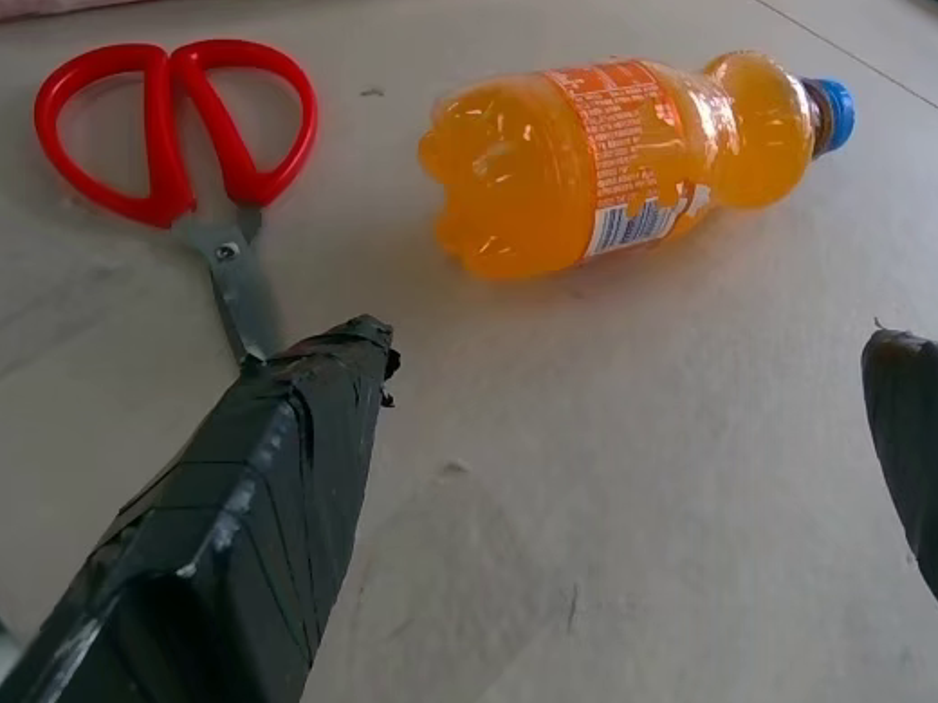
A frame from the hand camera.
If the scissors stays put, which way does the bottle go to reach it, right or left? Left
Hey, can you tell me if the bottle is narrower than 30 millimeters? No
